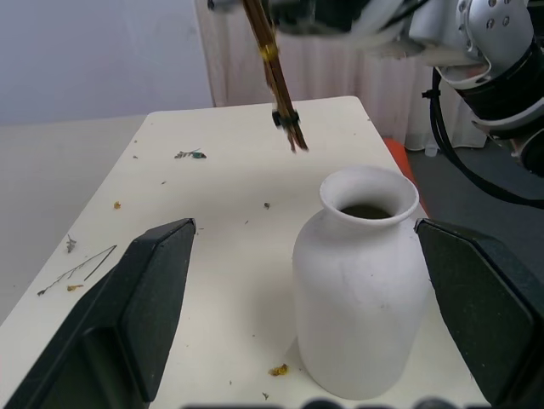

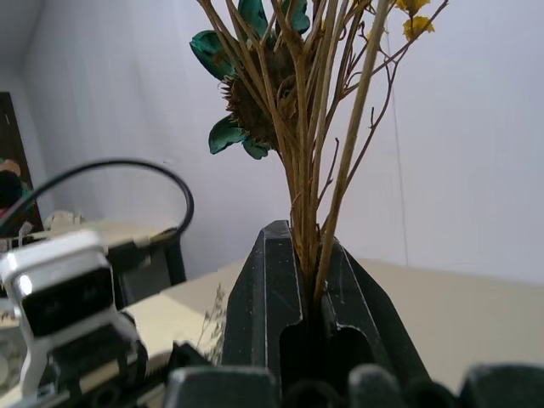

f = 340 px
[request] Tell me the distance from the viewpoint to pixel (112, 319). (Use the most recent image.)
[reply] Roughly 0.184 m
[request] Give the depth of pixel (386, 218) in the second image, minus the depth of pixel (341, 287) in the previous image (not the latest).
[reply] 0.588 m
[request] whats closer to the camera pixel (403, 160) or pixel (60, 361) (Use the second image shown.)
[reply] Pixel (60, 361)
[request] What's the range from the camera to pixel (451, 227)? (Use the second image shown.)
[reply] Roughly 0.668 m
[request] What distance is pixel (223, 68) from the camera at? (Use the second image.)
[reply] Roughly 0.111 m
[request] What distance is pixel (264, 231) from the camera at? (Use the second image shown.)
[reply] Roughly 0.082 m
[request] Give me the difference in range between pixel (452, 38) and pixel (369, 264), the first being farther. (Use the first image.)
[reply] Roughly 0.046 m
